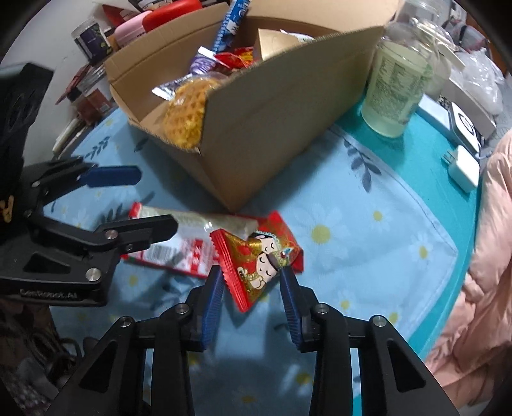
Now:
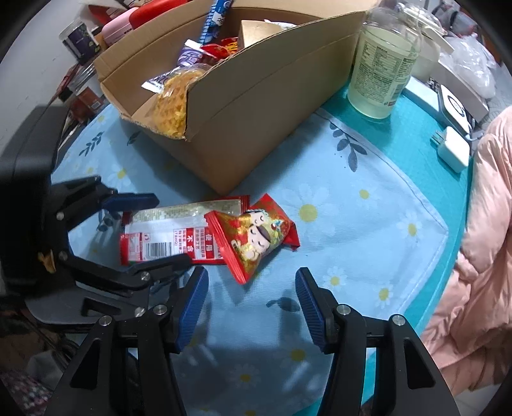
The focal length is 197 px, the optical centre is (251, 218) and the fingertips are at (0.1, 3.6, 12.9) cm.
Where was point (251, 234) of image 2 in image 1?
[259, 262]
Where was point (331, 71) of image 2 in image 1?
[348, 86]
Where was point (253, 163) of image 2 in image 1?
[265, 179]
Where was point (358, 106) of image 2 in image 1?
[372, 124]
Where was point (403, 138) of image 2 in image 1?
[416, 157]
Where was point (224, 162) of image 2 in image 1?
[238, 178]
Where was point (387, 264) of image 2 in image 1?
[397, 287]
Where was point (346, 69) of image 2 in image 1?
[361, 85]
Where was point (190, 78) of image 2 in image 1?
[203, 86]
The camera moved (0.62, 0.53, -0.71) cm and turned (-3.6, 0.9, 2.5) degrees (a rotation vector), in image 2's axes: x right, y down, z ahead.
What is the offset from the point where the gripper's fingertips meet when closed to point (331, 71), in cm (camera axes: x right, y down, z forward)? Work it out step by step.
In image 1: (348, 86)
Lens distortion: too large to triangulate
Estimated depth ≈ 14.8 cm
Right of the camera ≈ 8.2 cm
Down from the camera ≈ -15.1 cm
From the fingertips = (right, down, depth) − fingertips = (8.2, -15.1, 14.8) − (0.1, 3.6, 12.9) = (8.1, -18.7, 1.9) cm
Between the fingers? no
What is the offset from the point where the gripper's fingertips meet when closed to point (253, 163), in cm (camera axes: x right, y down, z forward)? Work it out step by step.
In image 1: (265, 179)
Lens distortion: small
Corrected for the turn = (265, 179) rotated by (3.6, -0.9, -2.5) degrees = (260, 165)
Parallax in x = 260 − 253 = 7 px, too small to triangulate
Estimated depth ≈ 17.0 cm
Right of the camera ≈ 0.1 cm
Down from the camera ≈ -4.9 cm
From the fingertips = (right, down, depth) − fingertips = (0.1, -4.9, 17.0) − (0.1, 3.6, 12.9) = (0.0, -8.5, 4.1) cm
Between the fingers? no
